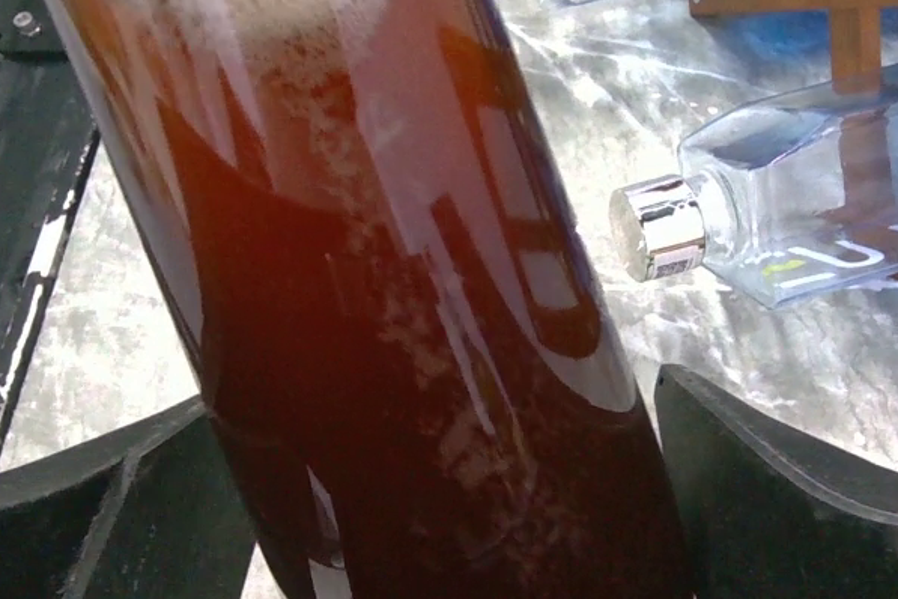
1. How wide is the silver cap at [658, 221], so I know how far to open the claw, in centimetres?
Just about 3.1 centimetres.
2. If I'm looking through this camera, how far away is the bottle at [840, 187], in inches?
8.2 inches or so.
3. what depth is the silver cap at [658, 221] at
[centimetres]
I'd estimate 21.4 centimetres.
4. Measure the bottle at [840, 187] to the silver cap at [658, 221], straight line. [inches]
Roughly 2.3 inches.
